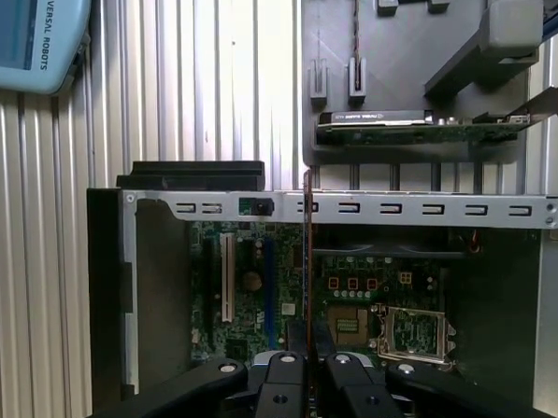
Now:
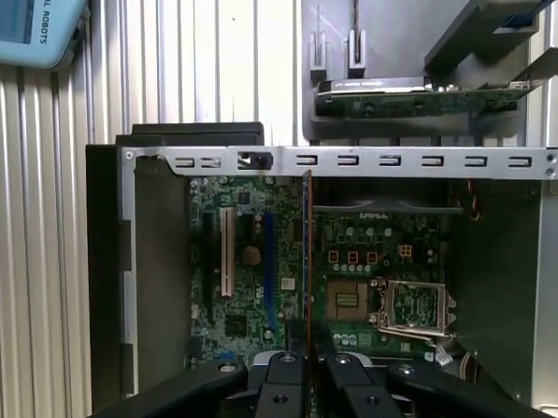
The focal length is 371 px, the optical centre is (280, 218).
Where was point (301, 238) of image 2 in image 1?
[301, 264]
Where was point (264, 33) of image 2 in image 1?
[265, 58]
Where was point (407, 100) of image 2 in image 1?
[407, 132]
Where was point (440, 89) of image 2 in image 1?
[440, 121]
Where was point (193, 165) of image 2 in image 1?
[194, 210]
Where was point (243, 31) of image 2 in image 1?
[243, 56]
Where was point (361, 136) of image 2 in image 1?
[361, 162]
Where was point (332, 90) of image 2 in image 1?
[332, 121]
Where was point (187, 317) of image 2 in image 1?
[187, 342]
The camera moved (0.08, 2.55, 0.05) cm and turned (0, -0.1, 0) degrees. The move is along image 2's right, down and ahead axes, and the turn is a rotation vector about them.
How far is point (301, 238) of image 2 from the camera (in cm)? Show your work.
In image 1: (301, 264)
Lens distortion: small
Without the rotation = (301, 264) rotated by (0, 0.1, 0) degrees = (302, 264)
Disparity in y = 264 − 238 = 26 px
Pixels from centre = 264 − 218 = 46 px
Depth = (focal length × move down − pixels from centre × move ahead) / disparity = (371 × 2.55 − 46 × 0.05) / 26 = (946.05 − 2.3) / 26 = 943.75 / 26 = 36.3 cm
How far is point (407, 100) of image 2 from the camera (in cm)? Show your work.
In image 1: (407, 132)
Lens distortion: small
Without the rotation = (407, 132) rotated by (0, 0.1, 0) degrees = (408, 132)
Disparity in y = 132 − 100 = 32 px
Pixels from centre = 132 − 218 = -86 px
Depth = (focal length × move down − pixels from centre × move ahead) / disparity = (371 × 2.55 − (-86) × 0.05) / 32 = (946.05 − (-4.3)) / 32 = 950.35 / 32 = 29.7 cm
